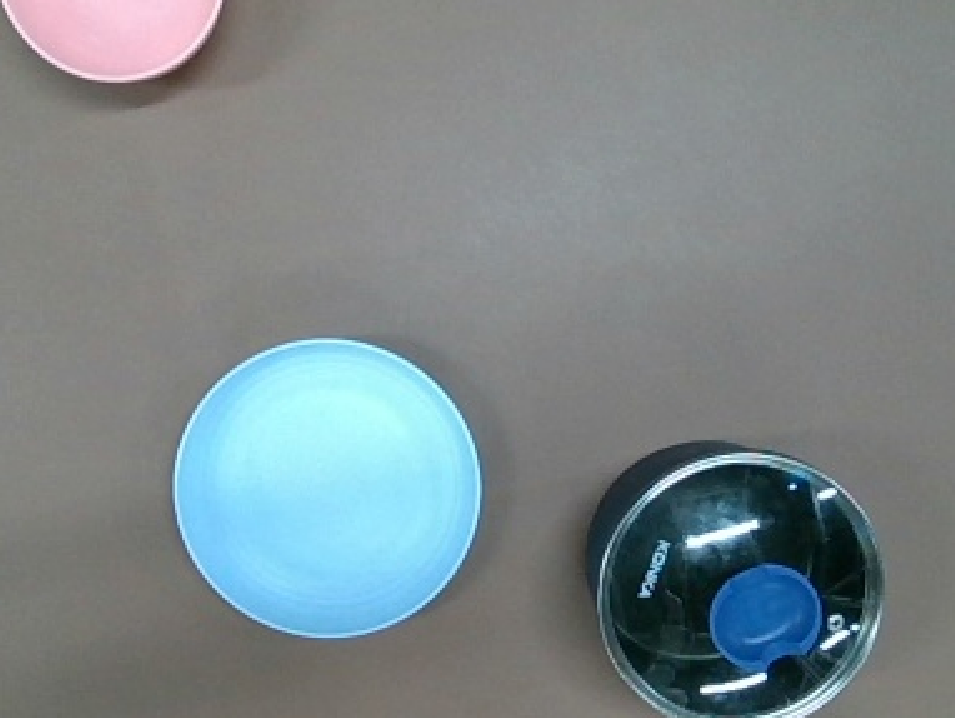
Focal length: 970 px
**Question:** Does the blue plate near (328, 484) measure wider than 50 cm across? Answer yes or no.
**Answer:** No.

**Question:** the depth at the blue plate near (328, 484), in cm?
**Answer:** 65.1 cm.

